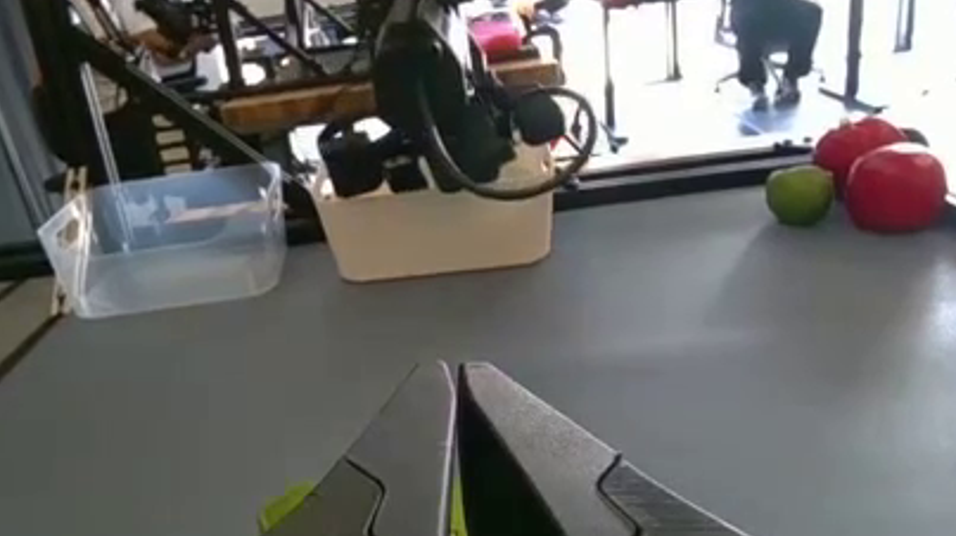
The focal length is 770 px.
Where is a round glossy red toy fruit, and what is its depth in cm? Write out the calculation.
Location: (897, 186)
Endpoints: (896, 145), (896, 231)
Size in the image = 231 − 145 = 86 px
Real size ≈ 6.3 cm
Depth = focal length × real size / size in the image = 770 × 6.3 / 86 = 56.4 cm
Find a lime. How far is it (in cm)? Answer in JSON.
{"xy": [802, 190], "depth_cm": 59.7}
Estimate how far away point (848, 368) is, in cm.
42.2
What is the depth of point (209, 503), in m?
0.406
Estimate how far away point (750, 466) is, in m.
0.365
